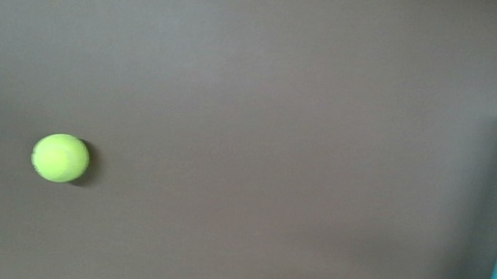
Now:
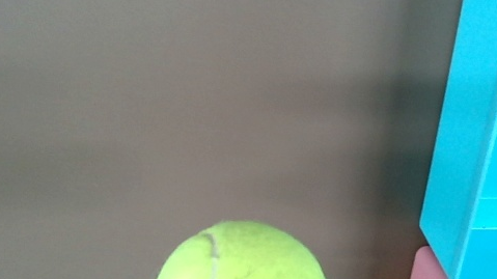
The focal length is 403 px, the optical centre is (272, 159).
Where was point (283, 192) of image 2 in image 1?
[383, 273]
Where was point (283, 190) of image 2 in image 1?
[383, 271]
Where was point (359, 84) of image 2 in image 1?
[450, 210]
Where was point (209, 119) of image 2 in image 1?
[346, 210]
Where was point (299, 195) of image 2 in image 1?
[393, 278]
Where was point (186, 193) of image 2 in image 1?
[316, 256]
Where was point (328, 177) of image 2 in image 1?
[416, 270]
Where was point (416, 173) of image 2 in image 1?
out of view
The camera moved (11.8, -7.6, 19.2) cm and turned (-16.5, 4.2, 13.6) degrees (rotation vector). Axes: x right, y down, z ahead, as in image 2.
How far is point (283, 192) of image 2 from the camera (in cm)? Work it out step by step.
Match in image 1: (383, 273)
Lens distortion: small
With the camera's turn undone = (383, 273) rotated by (16.5, -4.2, -13.6) degrees = (358, 130)
Shift in x = 358 - 283 = 75 px
Pixels from centre = 358 - 272 = 86 px
Depth = (focal length * move right - pixels from centre * move ahead) / shift = (403 * 11.8 - 86 * 19.2) / 75 = (4755.4 - 1651.2) / 75 = 3104.2 / 75 = 41.4 cm
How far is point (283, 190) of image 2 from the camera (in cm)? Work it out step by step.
Match in image 1: (383, 271)
Lens distortion: small
With the camera's turn undone = (383, 271) rotated by (16.5, -4.2, -13.6) degrees = (358, 128)
Shift in x = 358 - 283 = 75 px
Pixels from centre = 358 - 272 = 86 px
Depth = (focal length * move right - pixels from centre * move ahead) / shift = (403 * 11.8 - 86 * 19.2) / 75 = (4755.4 - 1651.2) / 75 = 3104.2 / 75 = 41.4 cm
